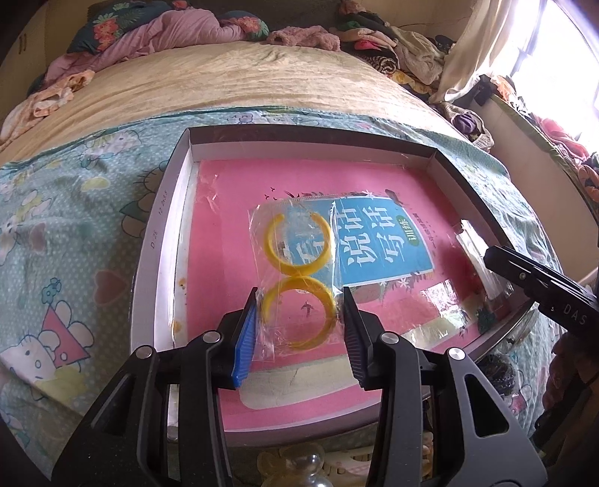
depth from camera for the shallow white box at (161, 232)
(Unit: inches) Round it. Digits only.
5

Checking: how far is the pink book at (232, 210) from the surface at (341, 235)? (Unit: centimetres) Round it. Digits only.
9

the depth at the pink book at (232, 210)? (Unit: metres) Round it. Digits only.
0.17

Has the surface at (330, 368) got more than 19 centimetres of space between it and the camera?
No.

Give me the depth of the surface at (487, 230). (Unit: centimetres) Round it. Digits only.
19

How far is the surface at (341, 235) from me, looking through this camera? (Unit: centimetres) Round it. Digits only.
17

